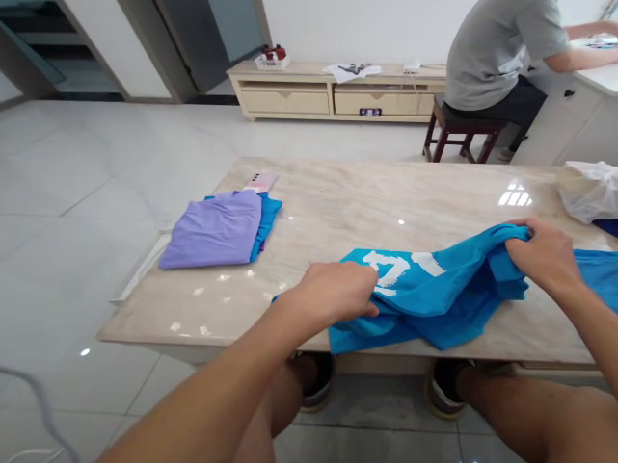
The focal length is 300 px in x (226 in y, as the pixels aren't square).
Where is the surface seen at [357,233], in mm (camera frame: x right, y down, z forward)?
(115, 4, 693)

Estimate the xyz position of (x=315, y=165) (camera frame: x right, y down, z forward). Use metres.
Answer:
(0.022, -0.284, 0.940)

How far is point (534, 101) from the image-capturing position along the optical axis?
1.03 metres

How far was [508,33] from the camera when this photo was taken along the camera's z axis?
2.567ft

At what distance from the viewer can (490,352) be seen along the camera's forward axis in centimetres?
48.4

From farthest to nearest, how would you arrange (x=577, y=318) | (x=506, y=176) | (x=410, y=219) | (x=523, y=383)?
(x=506, y=176), (x=410, y=219), (x=523, y=383), (x=577, y=318)

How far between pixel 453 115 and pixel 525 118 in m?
0.31

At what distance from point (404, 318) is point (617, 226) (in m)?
0.60

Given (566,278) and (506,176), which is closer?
(566,278)

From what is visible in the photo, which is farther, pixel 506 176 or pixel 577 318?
pixel 506 176

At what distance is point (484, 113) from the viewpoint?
3.757 ft

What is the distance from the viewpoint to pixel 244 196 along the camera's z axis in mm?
778

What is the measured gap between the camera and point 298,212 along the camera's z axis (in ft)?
2.57

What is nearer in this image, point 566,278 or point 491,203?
point 566,278

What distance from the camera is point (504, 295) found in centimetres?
47.4

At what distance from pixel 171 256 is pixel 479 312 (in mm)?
625

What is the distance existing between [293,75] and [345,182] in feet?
4.81

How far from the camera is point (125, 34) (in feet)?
7.05

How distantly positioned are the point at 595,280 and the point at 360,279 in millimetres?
514

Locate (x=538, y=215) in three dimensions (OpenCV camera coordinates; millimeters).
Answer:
(588, -50, 682)

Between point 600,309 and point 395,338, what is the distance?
1.029 feet

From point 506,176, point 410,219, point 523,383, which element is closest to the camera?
point 523,383

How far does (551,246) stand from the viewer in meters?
0.33
